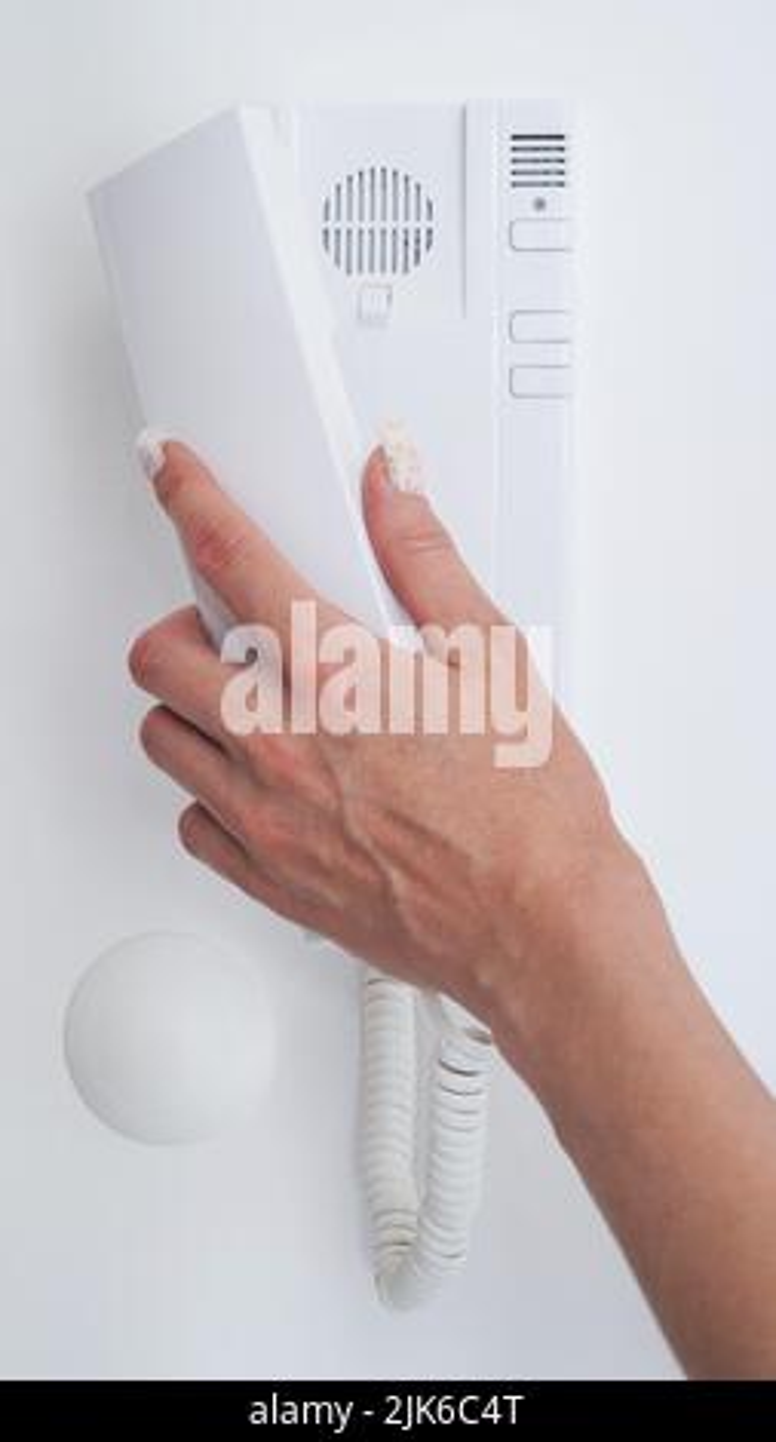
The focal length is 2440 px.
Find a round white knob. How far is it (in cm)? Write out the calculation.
Location: (170, 1038)
Opposite edges: (96, 961), (246, 1115)
Size in pixels = sqrt((246 - 96)^2 + (1115 - 961)^2) = 215 px
Real size ≈ 6.0 cm
Depth = focal length * real size / size in pixels = 2440 * 6.0 / 215 = 68.1 cm
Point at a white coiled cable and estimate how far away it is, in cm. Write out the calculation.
Location: (394, 1139)
Opposite edges: (409, 986), (421, 1299)
Size in pixels = sqrt((421 - 409)^2 + (1299 - 986)^2) = 313 px
Real size ≈ 9.1 cm
Depth = focal length * real size / size in pixels = 2440 * 9.1 / 313 = 70.9 cm
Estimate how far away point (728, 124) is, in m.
0.73
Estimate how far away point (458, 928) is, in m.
0.61
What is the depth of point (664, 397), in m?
0.74
